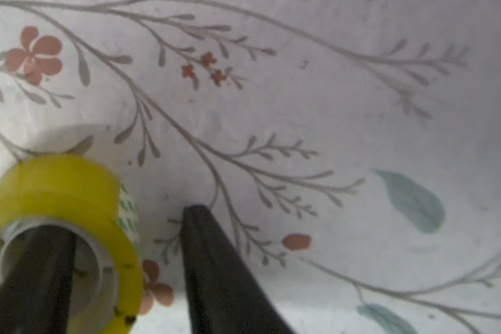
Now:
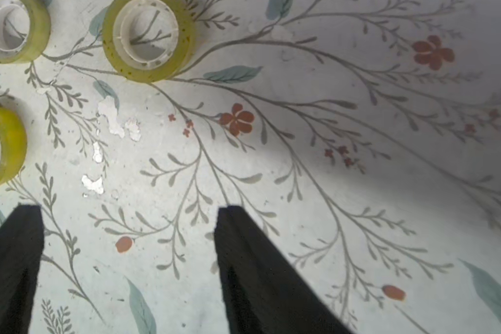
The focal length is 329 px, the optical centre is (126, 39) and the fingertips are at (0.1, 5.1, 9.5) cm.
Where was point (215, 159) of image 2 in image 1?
[13, 134]
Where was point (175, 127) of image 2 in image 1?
out of view
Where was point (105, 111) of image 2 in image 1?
out of view
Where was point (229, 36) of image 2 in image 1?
out of view
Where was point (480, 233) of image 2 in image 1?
[394, 126]
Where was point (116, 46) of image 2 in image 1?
out of view
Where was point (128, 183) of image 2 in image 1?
out of view
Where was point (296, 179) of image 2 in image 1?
[146, 127]
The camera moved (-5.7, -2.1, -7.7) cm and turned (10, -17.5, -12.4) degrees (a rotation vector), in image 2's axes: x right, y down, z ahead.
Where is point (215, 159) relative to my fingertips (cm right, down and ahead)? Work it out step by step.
Same point in image 1: (13, 134)
Lens distortion: small
Corrected for the turn = (13, 134) rotated by (-10, 17.5, 12.4) degrees = (90, 175)
Shift in x = 90 − 215 = -125 px
Pixels from centre = 90 − 126 = -36 px
Depth = (focal length × move right − pixels from centre × move ahead) / shift = (329 × (-5.7) − (-36) × (-7.7)) / (-125) = (-1875.3 − 277.2) / (-125) = -2152.5 / (-125) = 17.2 cm
Right of the camera ≈ 4.7 cm
Down from the camera ≈ 5.9 cm
From the fingertips = (right, down, depth) − fingertips = (4.7, 5.9, 17.2) − (0.1, 5.1, 9.5) = (4.6, 0.8, 7.7) cm
Would closing now pinch that exact spot? no
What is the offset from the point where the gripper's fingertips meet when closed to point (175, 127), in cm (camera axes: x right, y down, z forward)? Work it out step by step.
Same point in image 1: out of view, so can't triangulate
Depth ≈ 18.1 cm
Right of the camera ≈ 2.7 cm
Down from the camera ≈ 4.5 cm
From the fingertips = (right, down, depth) − fingertips = (2.7, 4.5, 18.1) − (0.1, 5.1, 9.5) = (2.6, -0.6, 8.6) cm
Would closing now pinch that exact spot? no
